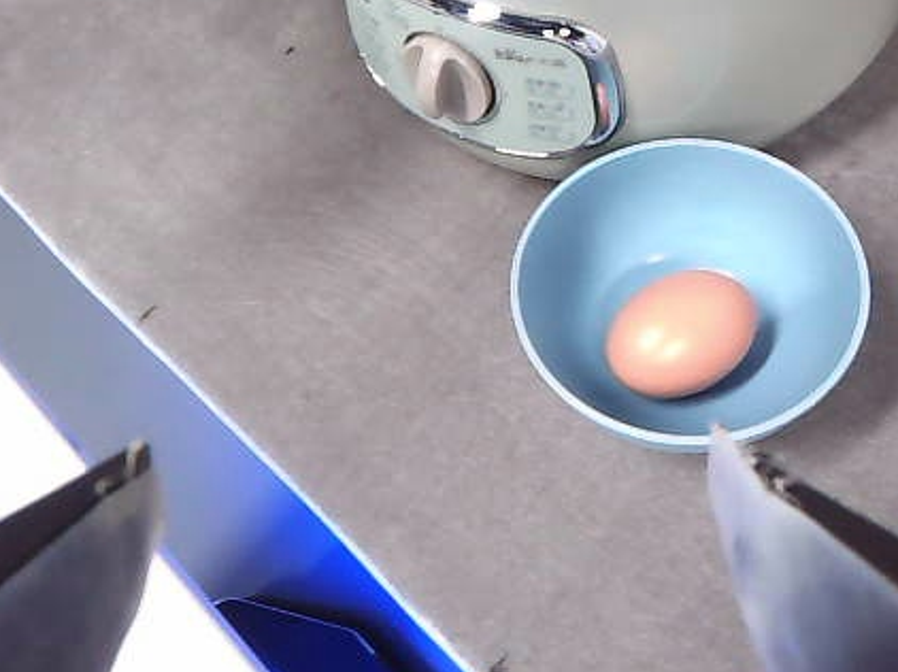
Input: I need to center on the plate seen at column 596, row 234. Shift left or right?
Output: The answer is right.
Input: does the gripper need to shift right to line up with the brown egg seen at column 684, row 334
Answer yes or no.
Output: yes
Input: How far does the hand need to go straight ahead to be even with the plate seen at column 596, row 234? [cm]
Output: About 23.9 centimetres.
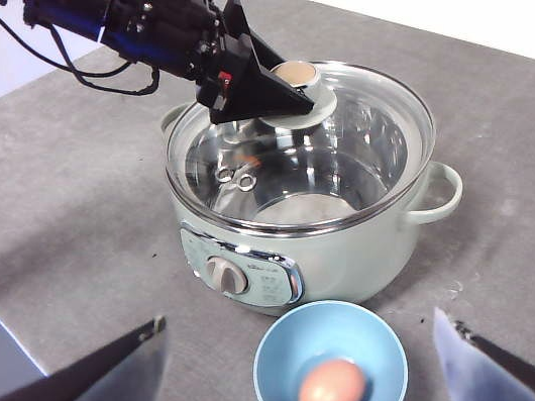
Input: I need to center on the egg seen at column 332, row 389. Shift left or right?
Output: The answer is right.
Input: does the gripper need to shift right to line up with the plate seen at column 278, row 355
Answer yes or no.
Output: no
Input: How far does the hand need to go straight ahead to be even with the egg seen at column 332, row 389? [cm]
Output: About 17.6 centimetres.
